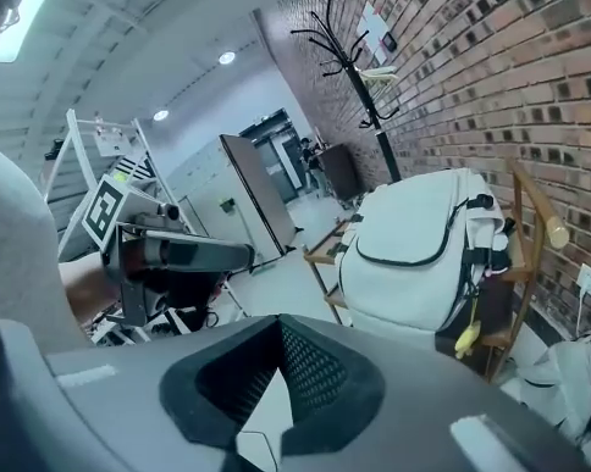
Which of the surface at (x=202, y=188) and the surface at (x=325, y=153) is the camera farther from? -> The surface at (x=325, y=153)
Which of the surface at (x=159, y=331) and the surface at (x=348, y=211) is the camera farther from? -> The surface at (x=348, y=211)
Which of the surface at (x=255, y=96) and the surface at (x=209, y=236) is the camera farther from? -> The surface at (x=255, y=96)
